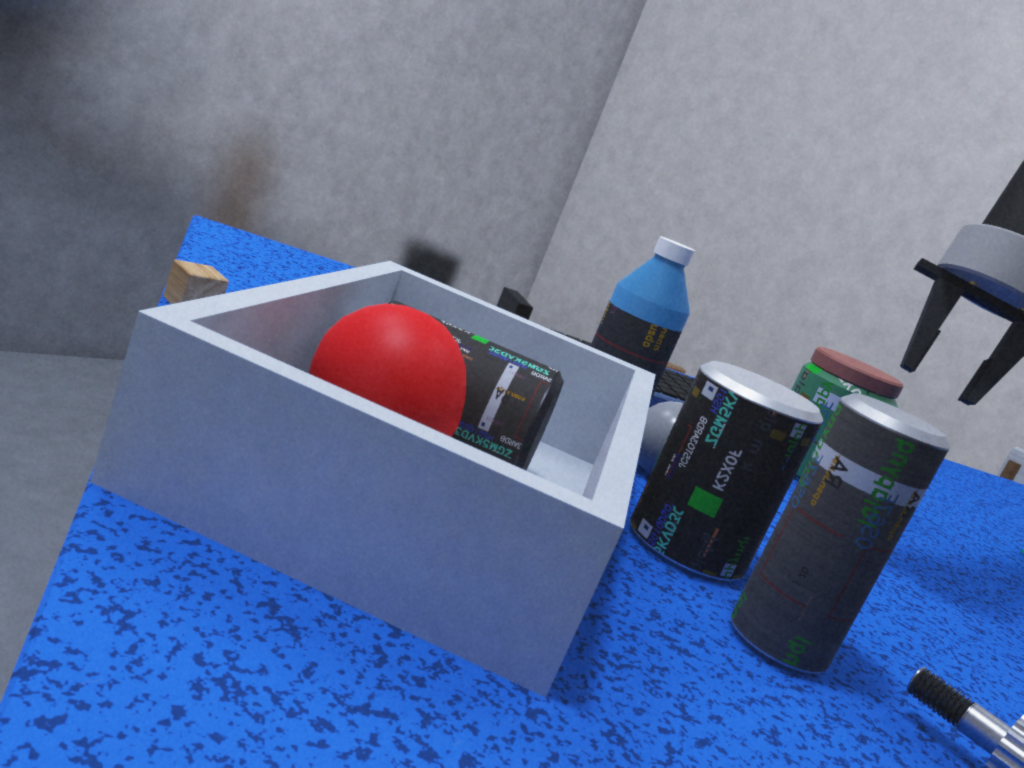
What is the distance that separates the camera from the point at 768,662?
44.5 centimetres

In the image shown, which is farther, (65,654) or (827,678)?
(827,678)

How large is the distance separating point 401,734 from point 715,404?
0.882 feet

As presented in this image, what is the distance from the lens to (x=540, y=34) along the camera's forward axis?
10.957 ft

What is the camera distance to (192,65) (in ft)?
8.324

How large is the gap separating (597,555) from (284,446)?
0.125 metres

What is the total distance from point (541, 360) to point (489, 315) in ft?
0.153

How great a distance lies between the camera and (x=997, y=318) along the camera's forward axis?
273.6 centimetres

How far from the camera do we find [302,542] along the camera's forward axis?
0.352 m

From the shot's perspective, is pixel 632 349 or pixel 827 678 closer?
pixel 827 678

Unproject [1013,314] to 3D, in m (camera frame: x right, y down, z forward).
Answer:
(0.319, -0.044, 0.577)

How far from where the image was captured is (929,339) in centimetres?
58.9

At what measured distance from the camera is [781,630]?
43.8cm

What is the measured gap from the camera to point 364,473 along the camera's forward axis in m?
0.341

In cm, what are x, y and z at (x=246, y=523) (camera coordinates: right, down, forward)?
(-10.4, 5.5, 35.5)

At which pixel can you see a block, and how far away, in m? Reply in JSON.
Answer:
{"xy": [193, 282], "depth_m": 0.595}

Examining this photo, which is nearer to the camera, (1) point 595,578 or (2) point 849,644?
(1) point 595,578

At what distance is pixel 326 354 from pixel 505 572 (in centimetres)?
13.5
